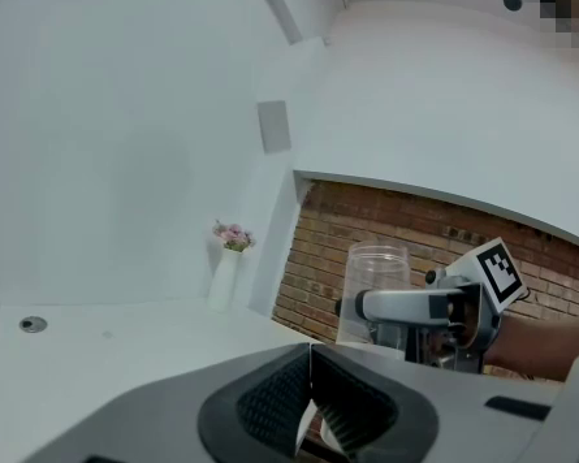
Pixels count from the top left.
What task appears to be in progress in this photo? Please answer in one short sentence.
A hand-held gripper appears to be handling a clear plastic container.
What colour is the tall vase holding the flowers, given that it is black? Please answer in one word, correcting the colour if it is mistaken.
White
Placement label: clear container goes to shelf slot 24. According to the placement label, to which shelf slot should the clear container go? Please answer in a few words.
Shelf slot 24.
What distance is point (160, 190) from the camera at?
Roughly 557 mm from the viewpoint.
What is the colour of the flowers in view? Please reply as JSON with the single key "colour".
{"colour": "pink"}
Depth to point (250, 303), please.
813 mm from the camera.
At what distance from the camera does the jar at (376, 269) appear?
Roughly 158 mm.
